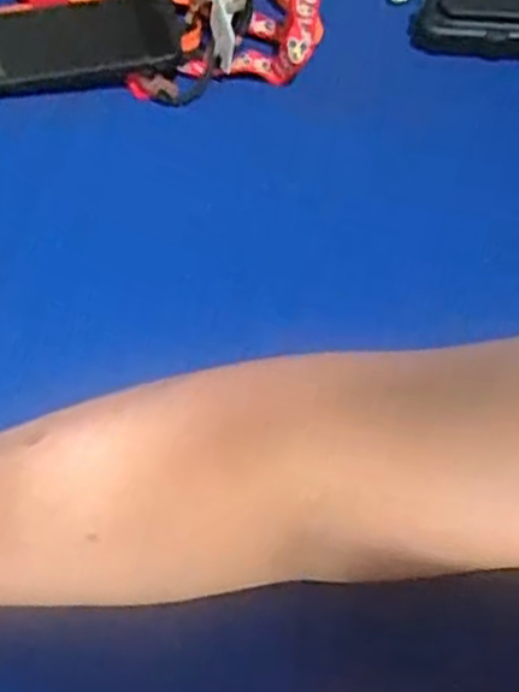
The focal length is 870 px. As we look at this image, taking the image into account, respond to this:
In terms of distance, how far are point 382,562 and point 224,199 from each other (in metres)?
0.427

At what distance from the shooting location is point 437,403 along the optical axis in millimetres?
312

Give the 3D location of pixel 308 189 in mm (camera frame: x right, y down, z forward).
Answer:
(41, -128, 735)

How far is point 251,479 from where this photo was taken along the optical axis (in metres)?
0.336

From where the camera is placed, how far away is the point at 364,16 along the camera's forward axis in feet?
2.240

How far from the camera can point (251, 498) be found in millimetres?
339

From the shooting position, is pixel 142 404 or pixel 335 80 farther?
pixel 335 80

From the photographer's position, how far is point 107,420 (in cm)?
35.1

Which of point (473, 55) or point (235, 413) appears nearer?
point (235, 413)

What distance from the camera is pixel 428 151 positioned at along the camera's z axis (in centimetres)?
72.8

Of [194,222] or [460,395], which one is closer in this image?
[460,395]

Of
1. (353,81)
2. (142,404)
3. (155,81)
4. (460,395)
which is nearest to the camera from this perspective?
(460,395)

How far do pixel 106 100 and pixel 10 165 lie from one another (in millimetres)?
86

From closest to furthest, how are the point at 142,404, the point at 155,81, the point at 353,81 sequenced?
the point at 142,404, the point at 155,81, the point at 353,81

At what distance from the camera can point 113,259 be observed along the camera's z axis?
2.334 feet

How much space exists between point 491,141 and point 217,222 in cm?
23.4

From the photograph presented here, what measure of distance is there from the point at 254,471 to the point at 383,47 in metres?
0.437

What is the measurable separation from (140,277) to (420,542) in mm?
458

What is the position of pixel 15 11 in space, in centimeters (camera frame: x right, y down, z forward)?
(-18.1, -24.6, 67.2)

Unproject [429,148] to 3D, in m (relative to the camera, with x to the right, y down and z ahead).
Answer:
(0.139, -0.160, 0.726)

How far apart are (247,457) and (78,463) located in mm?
68

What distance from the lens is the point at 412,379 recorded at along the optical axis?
32.7cm

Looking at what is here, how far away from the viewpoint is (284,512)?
0.340 m
